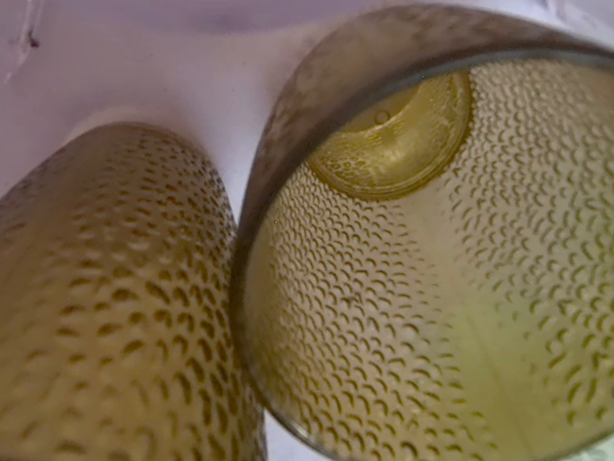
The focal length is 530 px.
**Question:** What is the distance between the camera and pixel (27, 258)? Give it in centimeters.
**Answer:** Approx. 7.9 cm.

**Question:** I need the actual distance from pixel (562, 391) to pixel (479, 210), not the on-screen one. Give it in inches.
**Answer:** Approx. 1.9 in.

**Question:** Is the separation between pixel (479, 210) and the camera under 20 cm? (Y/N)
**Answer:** Y.

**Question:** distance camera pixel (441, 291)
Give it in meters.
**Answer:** Approx. 0.130 m.

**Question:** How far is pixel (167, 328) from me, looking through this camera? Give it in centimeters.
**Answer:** Approx. 8.0 cm.

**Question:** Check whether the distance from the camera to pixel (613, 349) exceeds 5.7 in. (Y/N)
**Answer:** N.

